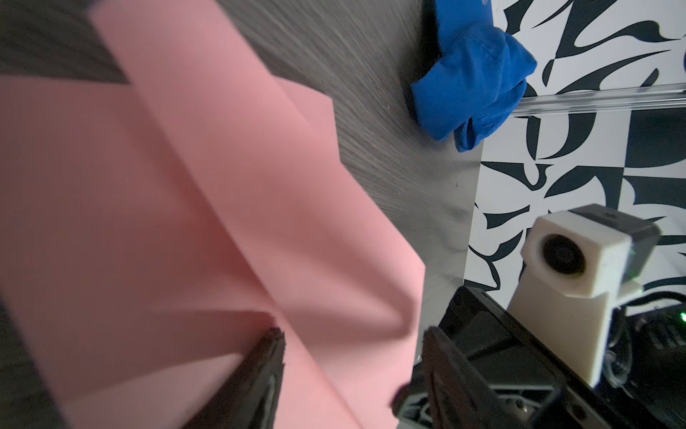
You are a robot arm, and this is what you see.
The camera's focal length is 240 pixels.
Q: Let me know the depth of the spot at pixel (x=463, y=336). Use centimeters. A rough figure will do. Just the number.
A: 12
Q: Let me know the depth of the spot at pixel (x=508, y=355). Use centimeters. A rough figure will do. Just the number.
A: 12
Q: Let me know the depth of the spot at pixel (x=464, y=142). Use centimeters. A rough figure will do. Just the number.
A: 29
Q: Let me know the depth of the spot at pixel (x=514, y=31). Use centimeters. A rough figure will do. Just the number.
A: 46
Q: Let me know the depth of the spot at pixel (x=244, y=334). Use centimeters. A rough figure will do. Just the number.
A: 9
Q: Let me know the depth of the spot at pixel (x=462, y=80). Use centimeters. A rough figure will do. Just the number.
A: 16
